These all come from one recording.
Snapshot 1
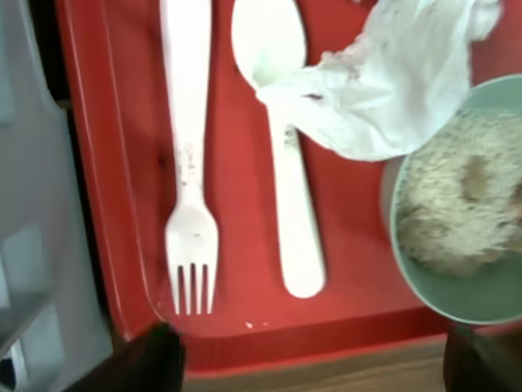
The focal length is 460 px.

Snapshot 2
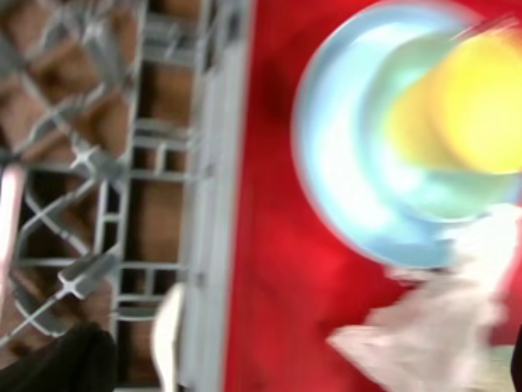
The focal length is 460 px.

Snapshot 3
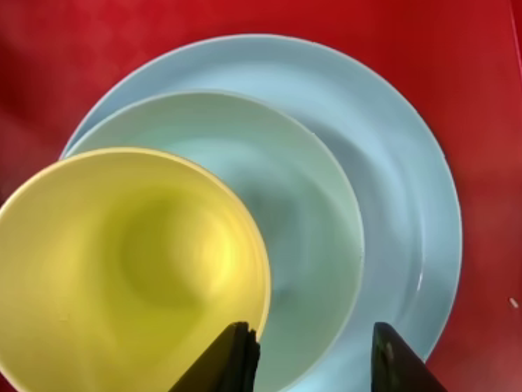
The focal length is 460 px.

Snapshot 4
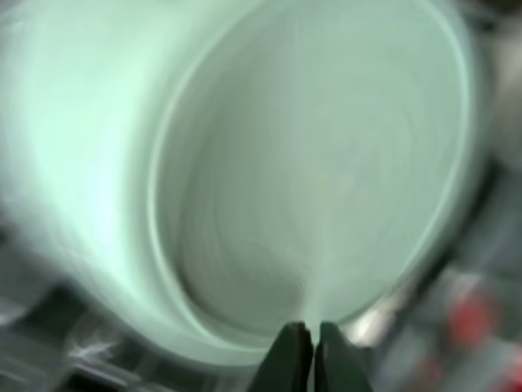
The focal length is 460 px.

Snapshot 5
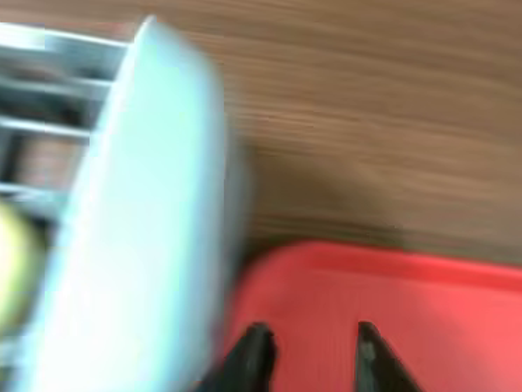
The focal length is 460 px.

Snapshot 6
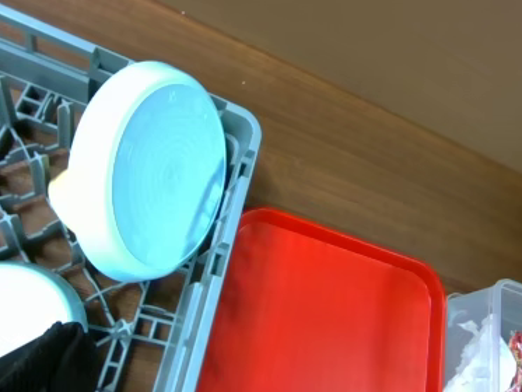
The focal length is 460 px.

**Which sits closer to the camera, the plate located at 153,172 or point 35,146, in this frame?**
plate located at 153,172

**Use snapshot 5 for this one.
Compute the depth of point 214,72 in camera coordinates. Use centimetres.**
28.0

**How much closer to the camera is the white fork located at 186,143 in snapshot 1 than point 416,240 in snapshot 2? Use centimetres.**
9.0

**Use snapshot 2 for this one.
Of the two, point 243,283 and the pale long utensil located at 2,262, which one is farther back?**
point 243,283

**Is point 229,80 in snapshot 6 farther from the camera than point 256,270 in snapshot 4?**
Yes

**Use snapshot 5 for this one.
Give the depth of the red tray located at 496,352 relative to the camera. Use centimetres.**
24.8

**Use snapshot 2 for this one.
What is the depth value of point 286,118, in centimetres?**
30.3

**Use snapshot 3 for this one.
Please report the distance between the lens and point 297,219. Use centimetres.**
20.7

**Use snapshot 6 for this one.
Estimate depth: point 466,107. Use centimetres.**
60.6

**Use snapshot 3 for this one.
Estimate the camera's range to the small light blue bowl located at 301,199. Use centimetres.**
20.4

